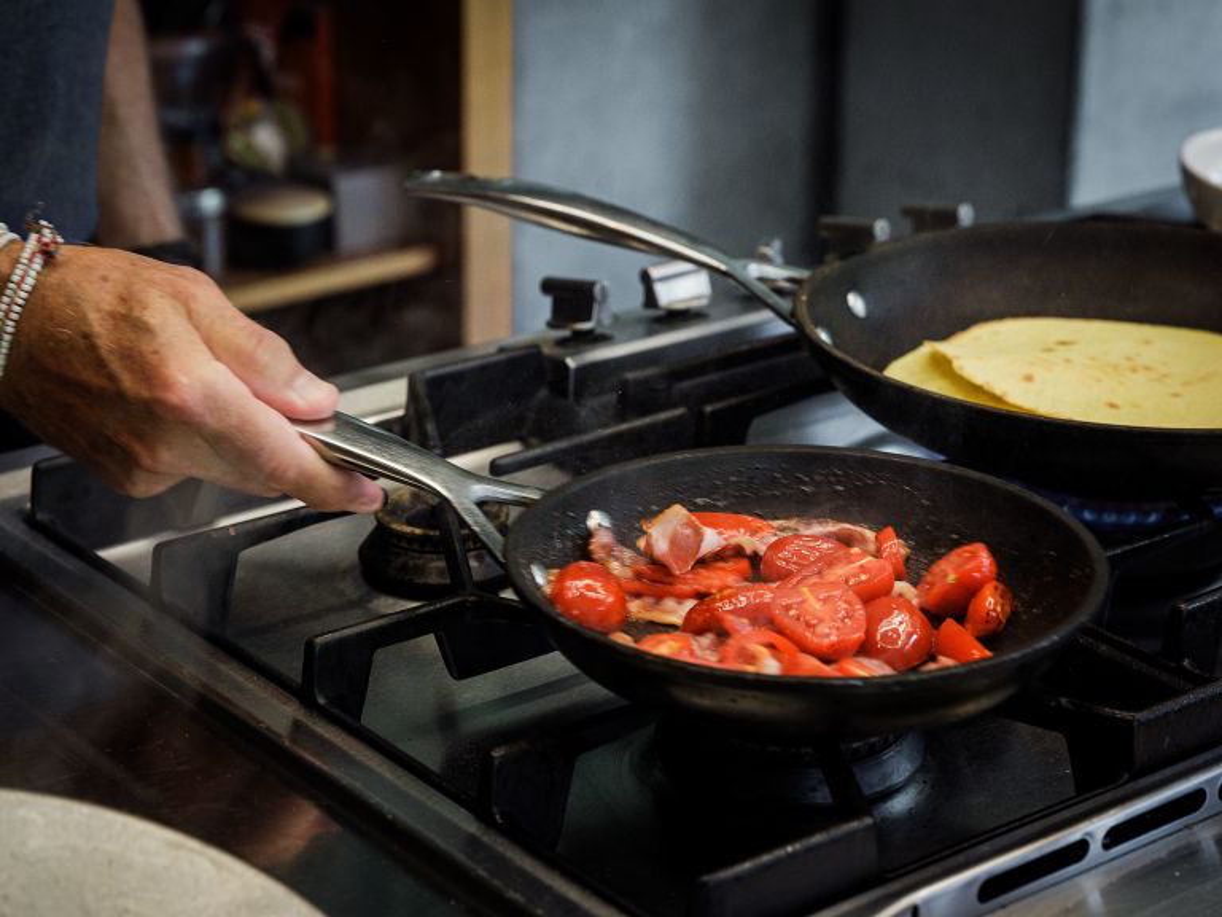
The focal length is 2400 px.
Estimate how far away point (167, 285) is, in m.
1.017
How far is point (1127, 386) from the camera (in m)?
1.246
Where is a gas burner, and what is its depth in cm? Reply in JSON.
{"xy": [782, 768], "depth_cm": 92.8}
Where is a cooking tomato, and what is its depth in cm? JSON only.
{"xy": [820, 618], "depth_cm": 92.9}
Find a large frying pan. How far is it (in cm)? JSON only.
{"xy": [780, 491], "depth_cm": 104.7}
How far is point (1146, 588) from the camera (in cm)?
109.7
